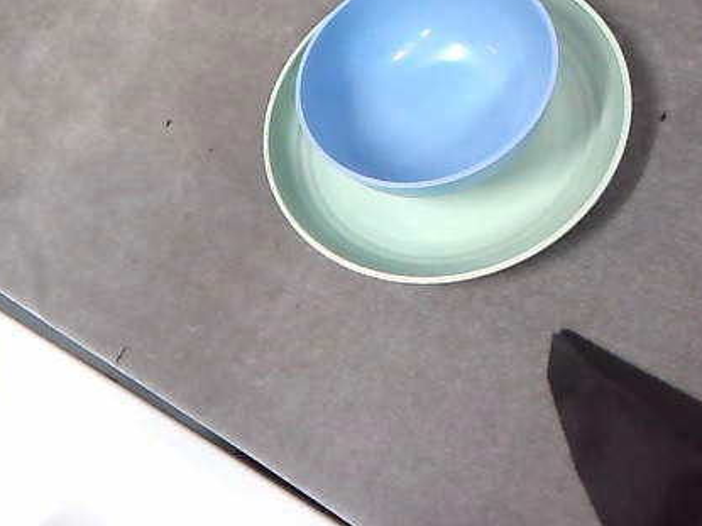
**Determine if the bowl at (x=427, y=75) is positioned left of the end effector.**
No

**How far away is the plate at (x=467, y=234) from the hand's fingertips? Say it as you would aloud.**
Twelve inches

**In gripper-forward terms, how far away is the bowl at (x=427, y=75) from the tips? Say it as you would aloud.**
Thirteen inches

